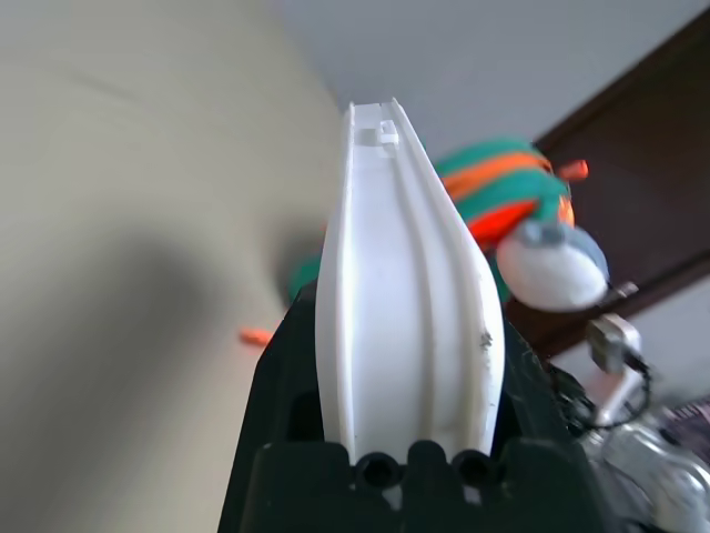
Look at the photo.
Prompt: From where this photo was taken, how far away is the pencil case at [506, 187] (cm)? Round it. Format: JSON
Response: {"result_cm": 34}

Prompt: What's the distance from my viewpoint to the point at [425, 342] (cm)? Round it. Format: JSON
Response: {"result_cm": 8}

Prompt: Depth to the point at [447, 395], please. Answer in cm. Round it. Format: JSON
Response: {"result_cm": 7}

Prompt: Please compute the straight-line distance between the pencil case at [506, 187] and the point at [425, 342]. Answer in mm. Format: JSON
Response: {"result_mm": 297}

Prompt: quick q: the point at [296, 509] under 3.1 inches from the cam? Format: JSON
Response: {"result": true}

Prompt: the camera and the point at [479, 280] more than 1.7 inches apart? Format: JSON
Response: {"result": true}

